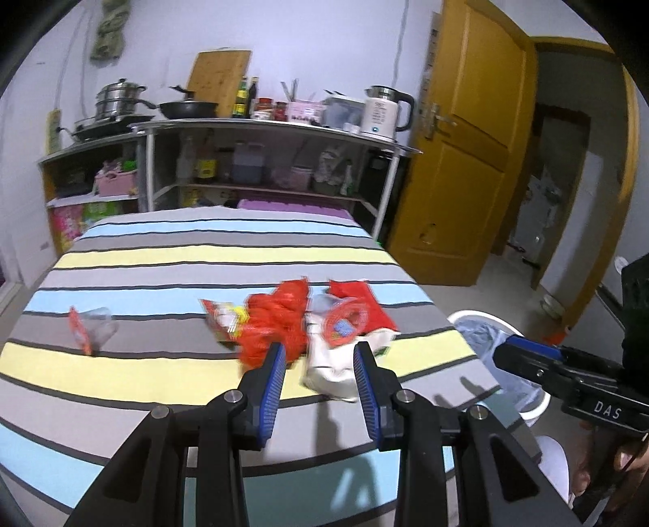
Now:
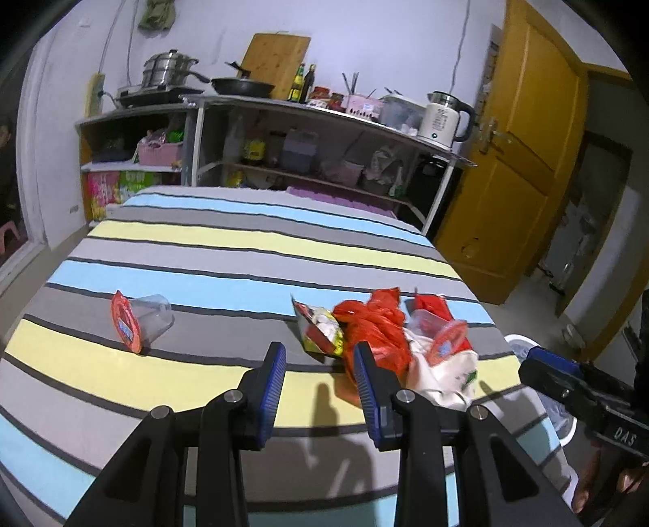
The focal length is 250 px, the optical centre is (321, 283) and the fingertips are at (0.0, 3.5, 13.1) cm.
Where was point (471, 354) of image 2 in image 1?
[386, 332]
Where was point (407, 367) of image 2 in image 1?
[304, 349]
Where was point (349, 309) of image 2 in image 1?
[253, 301]
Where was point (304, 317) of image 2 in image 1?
[209, 311]
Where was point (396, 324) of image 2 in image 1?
[289, 309]
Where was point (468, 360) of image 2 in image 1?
[382, 338]
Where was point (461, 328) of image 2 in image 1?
[357, 305]
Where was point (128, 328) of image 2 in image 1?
[82, 337]
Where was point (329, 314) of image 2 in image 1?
[234, 308]
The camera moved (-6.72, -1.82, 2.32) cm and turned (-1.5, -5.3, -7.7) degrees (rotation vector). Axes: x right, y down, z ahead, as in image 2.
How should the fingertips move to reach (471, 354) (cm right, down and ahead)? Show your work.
In image 1: (386, 332)
Lens distortion: too large to triangulate
Estimated depth ≈ 19.8 cm
Right of the camera ≈ 14.1 cm
Down from the camera ≈ 6.7 cm
Offset = (right, down, depth) - fingertips = (14.1, 6.7, 19.8) - (0.0, 3.5, 13.1) = (14.1, 3.2, 6.7) cm
Between the fingers? no
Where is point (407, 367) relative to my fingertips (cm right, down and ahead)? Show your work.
In image 1: (304, 349)
Lens distortion: too large to triangulate
Estimated depth ≈ 17.4 cm
Right of the camera ≈ 6.5 cm
Down from the camera ≈ 6.4 cm
Offset = (right, down, depth) - fingertips = (6.5, 6.4, 17.4) - (0.0, 3.5, 13.1) = (6.5, 2.9, 4.3) cm
Between the fingers? no
